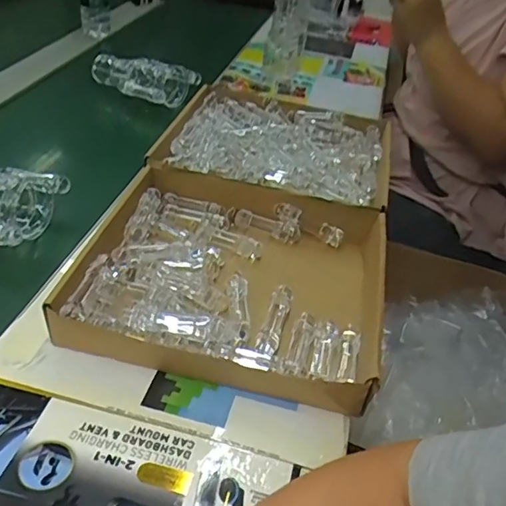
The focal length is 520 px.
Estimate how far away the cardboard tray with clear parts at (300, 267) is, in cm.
57.1
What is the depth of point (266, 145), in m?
0.759
